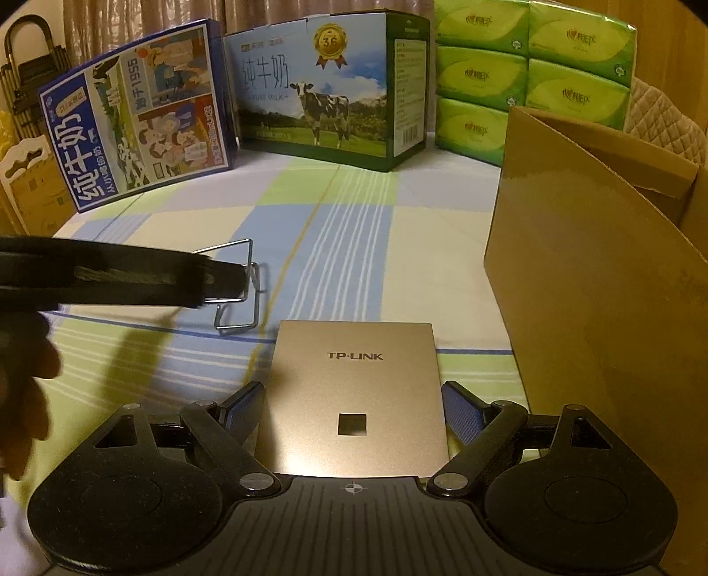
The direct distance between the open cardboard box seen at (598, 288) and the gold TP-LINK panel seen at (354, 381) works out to 0.106 m.
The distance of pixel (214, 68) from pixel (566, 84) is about 0.420 m.
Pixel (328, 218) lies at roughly 0.303 m from the camera.
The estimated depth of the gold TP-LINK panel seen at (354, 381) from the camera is 0.140 m.
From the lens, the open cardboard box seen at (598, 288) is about 0.097 m away.
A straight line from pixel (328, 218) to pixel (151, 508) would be 0.286 m long.
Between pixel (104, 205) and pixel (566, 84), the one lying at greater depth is pixel (104, 205).
